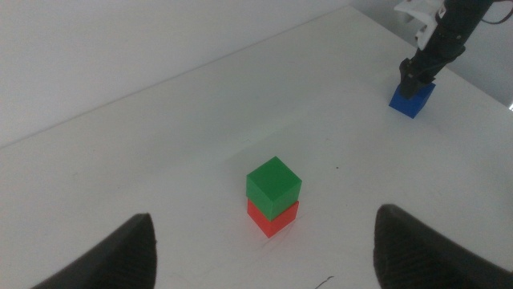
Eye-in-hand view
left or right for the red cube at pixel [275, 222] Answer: right
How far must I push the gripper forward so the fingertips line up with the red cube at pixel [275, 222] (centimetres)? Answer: 31.7cm
